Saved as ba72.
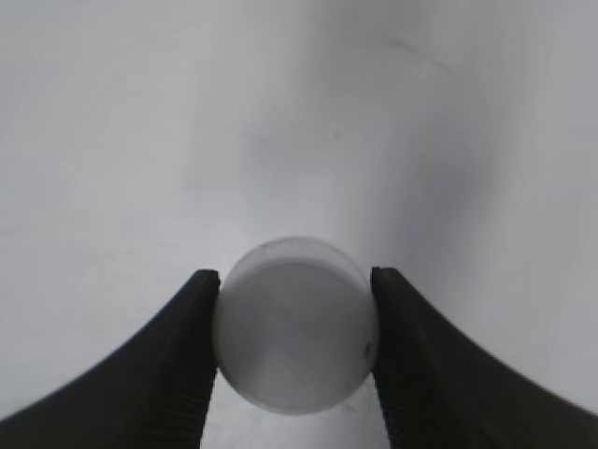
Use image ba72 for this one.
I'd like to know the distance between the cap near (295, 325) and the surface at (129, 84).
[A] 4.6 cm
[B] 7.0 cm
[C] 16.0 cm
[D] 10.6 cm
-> C
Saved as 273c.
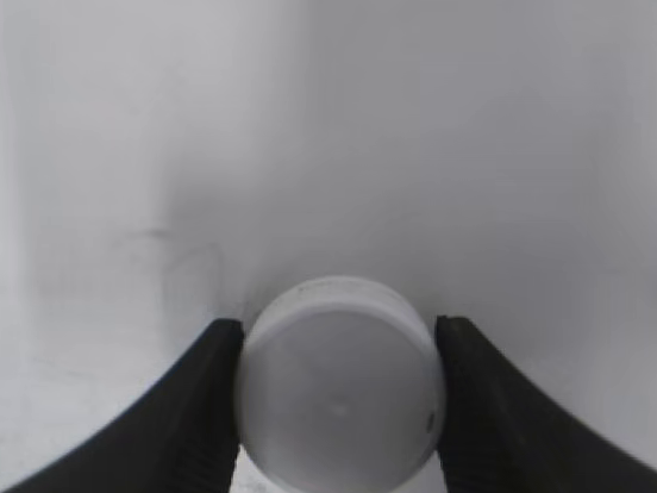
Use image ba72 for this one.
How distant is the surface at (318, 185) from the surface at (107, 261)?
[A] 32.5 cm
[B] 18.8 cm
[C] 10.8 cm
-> C
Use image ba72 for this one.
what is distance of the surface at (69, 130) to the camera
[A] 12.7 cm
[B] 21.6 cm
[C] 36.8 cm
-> B
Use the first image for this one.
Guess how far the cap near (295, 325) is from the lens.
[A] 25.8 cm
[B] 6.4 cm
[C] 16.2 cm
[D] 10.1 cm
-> D
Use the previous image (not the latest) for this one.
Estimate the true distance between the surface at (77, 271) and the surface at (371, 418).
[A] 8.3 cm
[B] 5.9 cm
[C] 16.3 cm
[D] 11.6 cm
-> C
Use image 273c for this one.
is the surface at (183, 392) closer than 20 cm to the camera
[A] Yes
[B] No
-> A
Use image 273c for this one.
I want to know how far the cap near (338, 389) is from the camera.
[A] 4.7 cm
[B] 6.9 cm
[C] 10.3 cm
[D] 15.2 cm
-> C
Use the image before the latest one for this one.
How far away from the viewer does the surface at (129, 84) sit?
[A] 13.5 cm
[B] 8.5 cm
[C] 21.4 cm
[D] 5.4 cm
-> C
